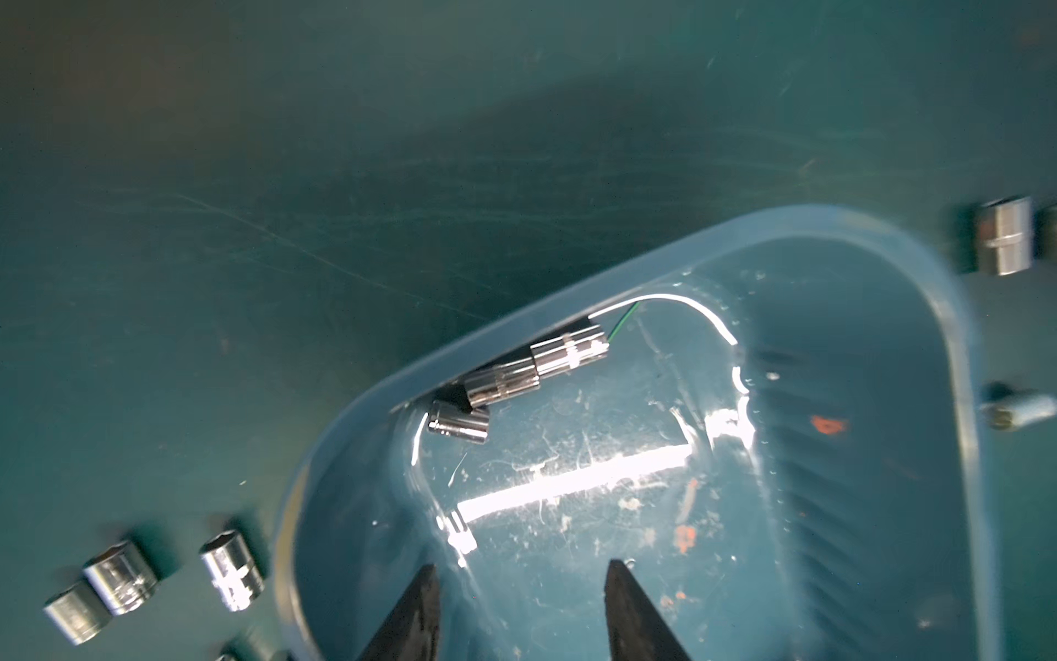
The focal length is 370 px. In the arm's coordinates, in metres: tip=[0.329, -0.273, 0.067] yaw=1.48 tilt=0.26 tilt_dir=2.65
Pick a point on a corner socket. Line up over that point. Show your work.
Corner socket: at (458, 422)
Where the gripper would land: (511, 451)
Error right in the image ≈ -0.018 m
Error up in the image ≈ 0.013 m
Image right, in the arm's axes = (cos(yaw), sin(yaw)) = (cos(1.48), sin(1.48)) = (0.091, 0.996)
Image up, in the arm's axes = (-sin(yaw), cos(yaw)) = (-0.996, 0.091)
Move = error right × image right + error up × image up = -0.018 × (0.091, 0.996) + 0.013 × (-0.996, 0.091) = (-0.015, -0.017) m
New position = tip + move = (0.329, -0.273) + (-0.015, -0.017) = (0.314, -0.290) m
Length of the move = √((-0.015)² + (-0.017)²) = 0.023 m
Already lined up (within 0.02 m)? 0.023 ≥ 0.02, so no
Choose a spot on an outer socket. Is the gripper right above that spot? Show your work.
Outer socket: at (567, 354)
Where the gripper would land: (511, 451)
Error right in the image ≈ 0.021 m
Error up in the image ≈ 0.036 m
Image right, in the arm's axes = (cos(yaw), sin(yaw)) = (cos(1.48), sin(1.48)) = (0.091, 0.996)
Image up, in the arm's axes = (-sin(yaw), cos(yaw)) = (-0.996, 0.091)
Move = error right × image right + error up × image up = 0.021 × (0.091, 0.996) + 0.036 × (-0.996, 0.091) = (-0.034, 0.024) m
New position = tip + move = (0.329, -0.273) + (-0.034, 0.024) = (0.295, -0.249) m
Length of the move = √((-0.034)² + 0.024²) = 0.042 m
Lined up (within 0.02 m)? 0.042 ≥ 0.02, so no
